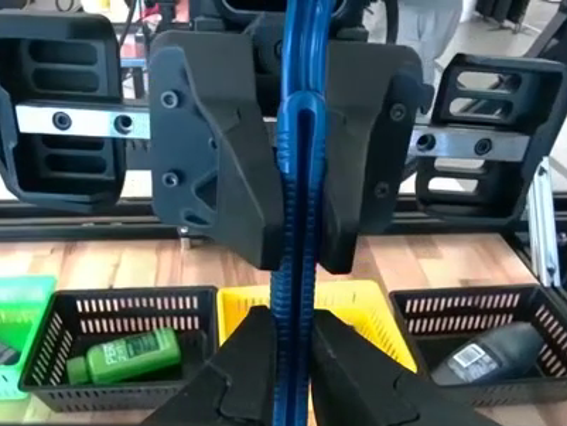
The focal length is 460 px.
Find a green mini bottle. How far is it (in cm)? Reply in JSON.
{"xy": [130, 355], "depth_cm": 40.6}
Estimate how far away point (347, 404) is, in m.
0.076
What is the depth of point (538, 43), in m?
0.475
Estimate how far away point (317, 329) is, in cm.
9.4
